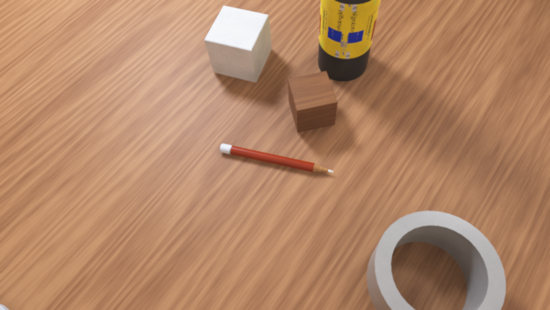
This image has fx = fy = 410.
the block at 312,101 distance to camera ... 42.2cm
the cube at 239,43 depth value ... 44.9cm
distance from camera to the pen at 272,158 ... 43.2cm
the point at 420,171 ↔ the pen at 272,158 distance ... 15.6cm
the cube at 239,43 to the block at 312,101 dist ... 10.6cm
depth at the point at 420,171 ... 42.4cm
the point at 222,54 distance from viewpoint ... 46.6cm
